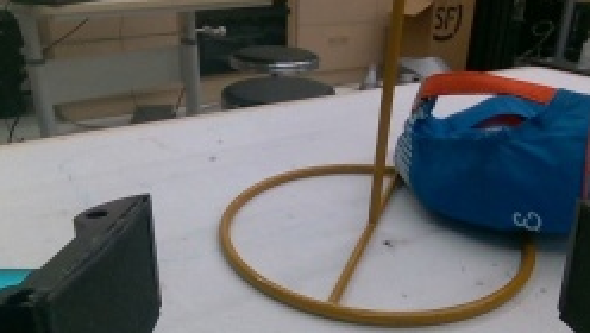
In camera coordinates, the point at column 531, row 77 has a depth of 647 millimeters.
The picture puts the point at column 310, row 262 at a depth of 248 millimeters.
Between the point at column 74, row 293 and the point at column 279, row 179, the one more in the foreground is the point at column 74, row 293.
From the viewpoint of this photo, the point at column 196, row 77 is 2124 millimeters away.
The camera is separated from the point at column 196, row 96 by 2149 millimeters.
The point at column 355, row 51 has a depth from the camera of 3025 millimeters.
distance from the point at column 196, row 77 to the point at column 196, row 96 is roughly 77 millimeters
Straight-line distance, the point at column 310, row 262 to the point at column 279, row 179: 92 millimeters.
